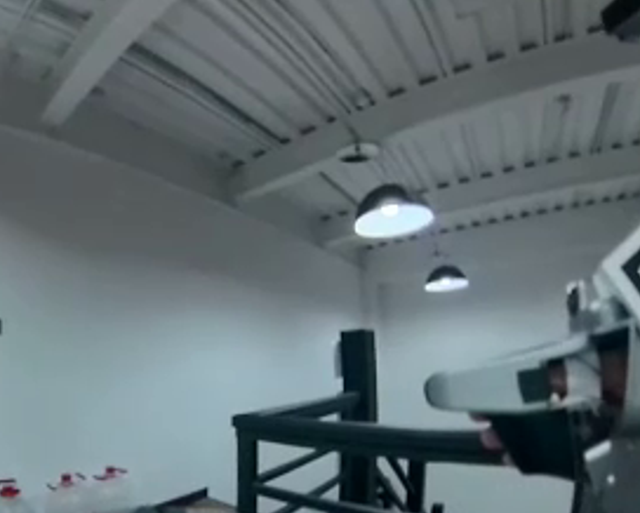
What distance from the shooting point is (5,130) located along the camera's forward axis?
4.806 ft

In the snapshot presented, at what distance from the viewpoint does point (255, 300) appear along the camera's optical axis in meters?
3.18

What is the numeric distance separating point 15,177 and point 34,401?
4.187 feet

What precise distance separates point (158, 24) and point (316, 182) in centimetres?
217.1

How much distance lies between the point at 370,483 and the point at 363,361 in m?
0.59

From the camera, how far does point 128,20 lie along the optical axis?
53.90 inches

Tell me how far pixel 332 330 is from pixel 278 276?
1.29m

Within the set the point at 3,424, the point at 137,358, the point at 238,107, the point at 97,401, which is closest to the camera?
the point at 3,424

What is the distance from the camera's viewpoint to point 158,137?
251.9cm

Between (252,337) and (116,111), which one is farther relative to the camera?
(252,337)

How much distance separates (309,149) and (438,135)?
1.12m

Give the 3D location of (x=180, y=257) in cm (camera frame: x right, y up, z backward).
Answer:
(-98.0, 1.8, -247.8)

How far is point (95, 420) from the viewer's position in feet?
5.13

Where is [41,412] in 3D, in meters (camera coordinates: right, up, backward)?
(-1.351, -0.776, -1.284)

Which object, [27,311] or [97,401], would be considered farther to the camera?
[97,401]

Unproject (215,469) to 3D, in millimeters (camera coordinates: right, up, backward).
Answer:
(-667, -1592, -2313)

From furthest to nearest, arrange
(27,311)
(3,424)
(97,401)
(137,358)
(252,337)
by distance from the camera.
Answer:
1. (252,337)
2. (137,358)
3. (97,401)
4. (27,311)
5. (3,424)

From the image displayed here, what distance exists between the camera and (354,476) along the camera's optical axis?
5.199 ft

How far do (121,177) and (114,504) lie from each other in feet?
6.85

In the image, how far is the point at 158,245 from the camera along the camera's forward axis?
2.33 m

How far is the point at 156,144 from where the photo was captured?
248.5 cm

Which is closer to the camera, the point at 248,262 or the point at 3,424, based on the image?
the point at 3,424

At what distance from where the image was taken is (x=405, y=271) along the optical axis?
496.7 cm
